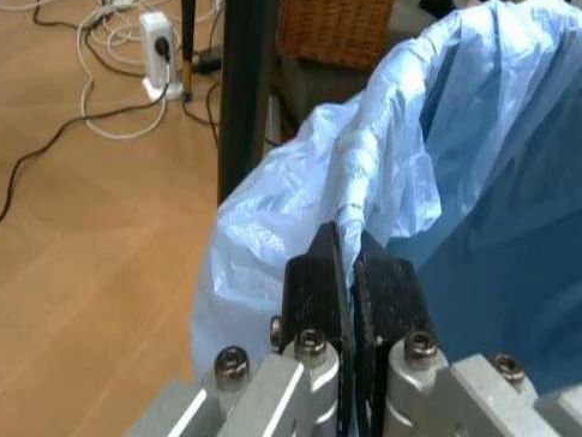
Checking: how far is the bin @ (x=529, y=197) from my camera right now in mm? Digits only.
Answer:
189
Depth of the surface at (x=465, y=265) from the viewer in mm? Digits only.
Answer:
212
Does the surface at (x=102, y=43) lie beyond 600 mm of the camera? Yes or no?
Answer:
Yes.
As seen in the photo, which lies farther from the camera: the surface at (x=69, y=180) or the surface at (x=112, y=31)?
Answer:
surface at (x=112, y=31)
Camera distance of the surface at (x=306, y=70) in mm? Digits only.
Answer:
1065
If you measured straight from the bin @ (x=529, y=197) to the surface at (x=69, y=180) with a ruler, what would you get in mm? Digits only.
Answer:
951
Less than 1000 mm from the camera: is that where the surface at (x=149, y=283) is? Yes or no?
Answer:
Yes.
depth of the surface at (x=556, y=249)
In mm, please. Digits only.
Answer:
193
